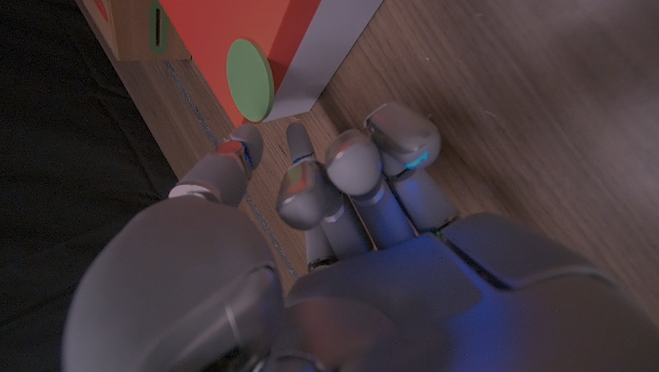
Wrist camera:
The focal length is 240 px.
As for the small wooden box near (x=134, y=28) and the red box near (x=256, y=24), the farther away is the small wooden box.
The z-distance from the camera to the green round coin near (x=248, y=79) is 15.3cm.
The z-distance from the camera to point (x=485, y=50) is 14.1cm.
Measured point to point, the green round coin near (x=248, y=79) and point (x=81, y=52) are 78.1cm apart.
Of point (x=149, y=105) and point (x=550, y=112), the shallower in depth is point (x=550, y=112).
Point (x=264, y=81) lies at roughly 14.5cm from the camera.
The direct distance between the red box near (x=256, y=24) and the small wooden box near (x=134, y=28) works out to 24.6cm.
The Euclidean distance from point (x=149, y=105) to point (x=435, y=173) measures 62.3cm.
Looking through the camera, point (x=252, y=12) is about 14.0cm away.
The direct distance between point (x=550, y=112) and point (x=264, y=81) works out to 16.0cm.
